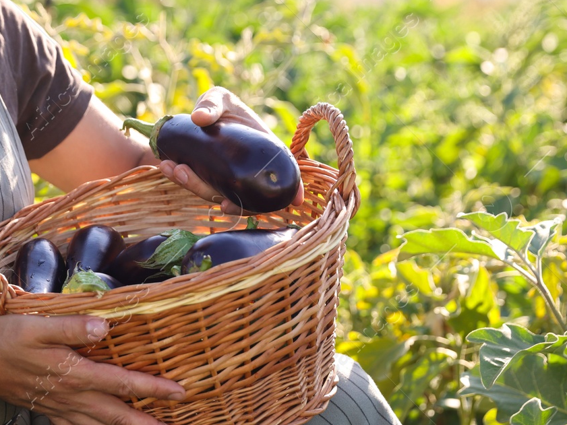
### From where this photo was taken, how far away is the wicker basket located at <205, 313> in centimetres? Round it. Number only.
107

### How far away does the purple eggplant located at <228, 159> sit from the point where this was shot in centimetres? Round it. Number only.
125

